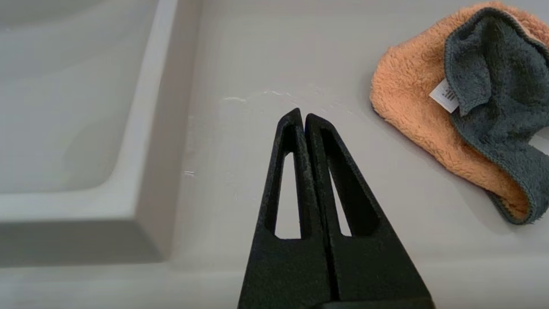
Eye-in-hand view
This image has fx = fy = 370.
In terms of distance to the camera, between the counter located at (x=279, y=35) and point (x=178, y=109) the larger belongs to the counter located at (x=279, y=35).
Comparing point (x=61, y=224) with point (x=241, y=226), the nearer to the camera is point (x=61, y=224).
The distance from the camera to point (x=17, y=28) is 40 centimetres.
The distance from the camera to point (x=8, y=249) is 20 centimetres.
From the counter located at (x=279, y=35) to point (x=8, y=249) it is 24 centimetres.
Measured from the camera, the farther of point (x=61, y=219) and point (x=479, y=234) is point (x=479, y=234).
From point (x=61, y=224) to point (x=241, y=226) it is 10 centimetres.
